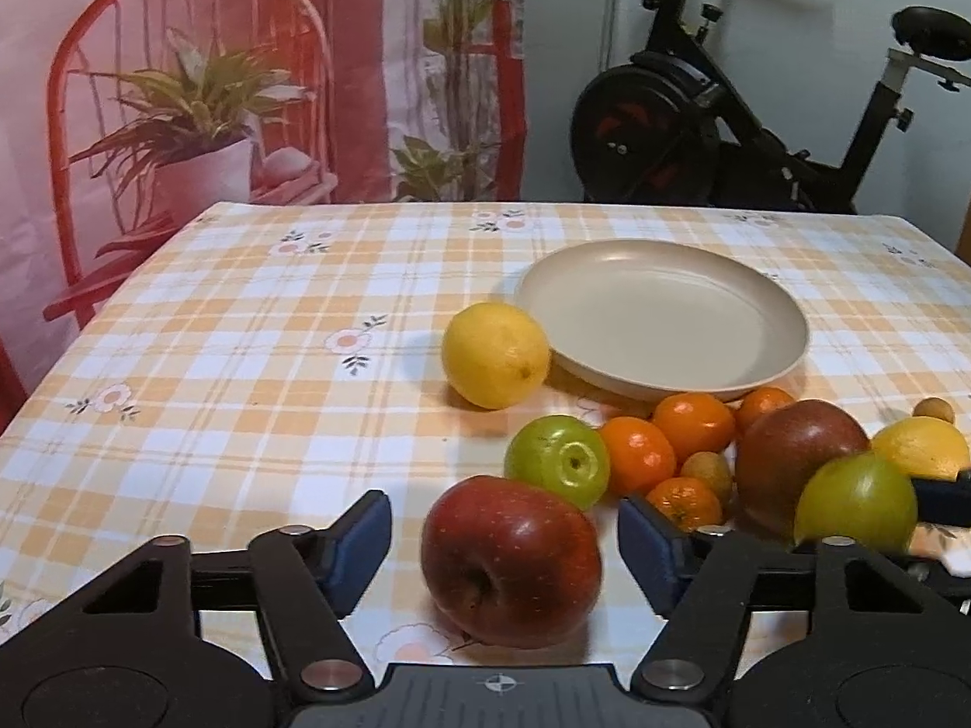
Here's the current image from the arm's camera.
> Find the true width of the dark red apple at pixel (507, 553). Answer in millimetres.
63 mm.
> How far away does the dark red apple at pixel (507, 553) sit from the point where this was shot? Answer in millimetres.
177 mm.
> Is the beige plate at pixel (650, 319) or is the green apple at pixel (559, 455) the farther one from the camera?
The beige plate.
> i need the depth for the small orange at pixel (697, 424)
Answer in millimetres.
268 mm.
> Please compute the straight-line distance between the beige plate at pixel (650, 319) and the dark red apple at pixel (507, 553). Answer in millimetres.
252 mm.
